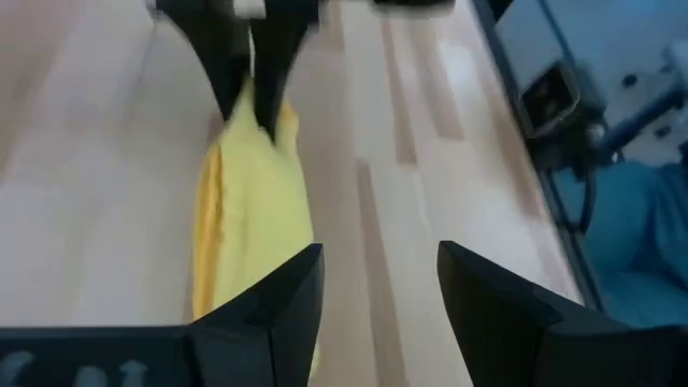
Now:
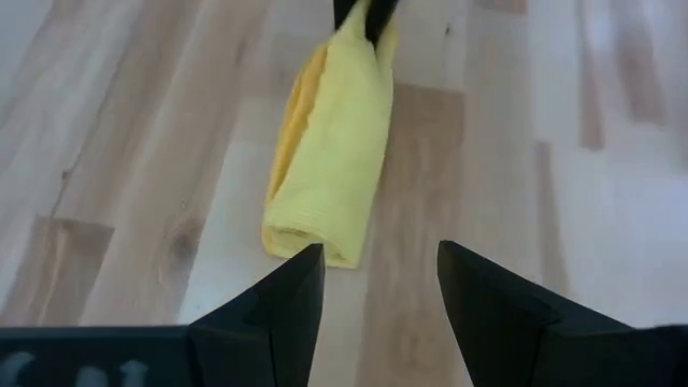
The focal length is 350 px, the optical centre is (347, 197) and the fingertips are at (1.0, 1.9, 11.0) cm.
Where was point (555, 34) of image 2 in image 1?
[369, 67]
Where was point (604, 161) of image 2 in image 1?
[417, 174]
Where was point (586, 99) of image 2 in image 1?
[398, 122]
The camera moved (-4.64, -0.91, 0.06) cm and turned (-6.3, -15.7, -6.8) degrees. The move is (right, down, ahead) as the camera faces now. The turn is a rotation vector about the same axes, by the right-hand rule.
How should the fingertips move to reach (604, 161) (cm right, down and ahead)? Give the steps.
In image 1: (417, 174)
Lens distortion: small
Without the rotation = (417, 174) rotated by (6.3, 15.7, 6.8) degrees = (532, 146)
Shift in x = 532 - 604 = -72 px
Pixels from centre = 532 - 347 = 185 px
Depth = (focal length × move right - pixels from centre × move ahead) / shift = (350 × (-4.64) - 185 × 0.06) / (-72) = (-1624 - 11.1) / (-72) = -1635.1 / (-72) = 22.7 cm
Right of the camera ≈ 17.0 cm
Down from the camera ≈ -2.3 cm
From the fingertips = (right, down, depth) - fingertips = (17.0, -2.3, 22.7) - (1.0, 1.9, 11.0) = (16.0, -4.2, 11.7) cm
If I closed now, would that point be between the fingertips? no
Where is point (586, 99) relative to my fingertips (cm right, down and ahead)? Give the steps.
In image 1: (398, 122)
Lens distortion: small
Without the rotation = (398, 122) rotated by (6.3, 15.7, 6.8) degrees = (518, 85)
Shift in x = 518 - 586 = -68 px
Pixels from centre = 518 - 347 = 171 px
Depth = (focal length × move right - pixels from centre × move ahead) / shift = (350 × (-4.64) - 171 × 0.06) / (-68) = (-1624 - 10.26) / (-68) = -1634.26 / (-68) = 24.0 cm
Right of the camera ≈ 16.7 cm
Down from the camera ≈ -6.8 cm
From the fingertips = (right, down, depth) - fingertips = (16.7, -6.8, 24.0) - (1.0, 1.9, 11.0) = (15.7, -8.7, 13.0) cm
If I closed now, would that point be between the fingertips? no
